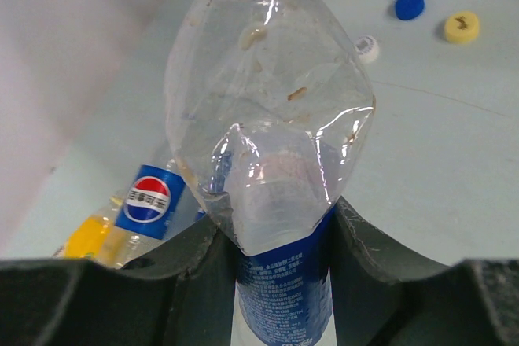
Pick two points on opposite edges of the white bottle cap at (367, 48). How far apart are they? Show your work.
Physical span ≈ 3.1 cm
Opposite edges: (362, 35), (373, 60)
Span in the image = sqrt((373 - 362)^2 + (60 - 35)^2) = 27 px
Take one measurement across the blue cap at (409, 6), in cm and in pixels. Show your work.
Physical span ≈ 3.0 cm
Opposite edges: (395, 6), (424, 6)
Span in the image = 424 - 395 = 29 px
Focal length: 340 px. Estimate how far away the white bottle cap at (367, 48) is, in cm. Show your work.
Depth = focal length * physical span / span in the image = 340 * 3.1 / 27 = 39.0 cm
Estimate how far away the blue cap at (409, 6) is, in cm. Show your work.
Depth = focal length * physical span / span in the image = 340 * 3.0 / 29 = 35.2 cm
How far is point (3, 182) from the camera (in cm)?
56.1
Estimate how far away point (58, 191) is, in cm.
56.7
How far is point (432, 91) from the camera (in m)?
0.322
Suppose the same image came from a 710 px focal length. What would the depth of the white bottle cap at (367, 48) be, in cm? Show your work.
Depth = focal length * physical span / span in the image = 710 * 3.1 / 27 = 81.5 cm
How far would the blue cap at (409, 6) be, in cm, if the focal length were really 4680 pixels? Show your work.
Depth = focal length * physical span / span in the image = 4680 * 3.0 / 29 = 484.1 cm
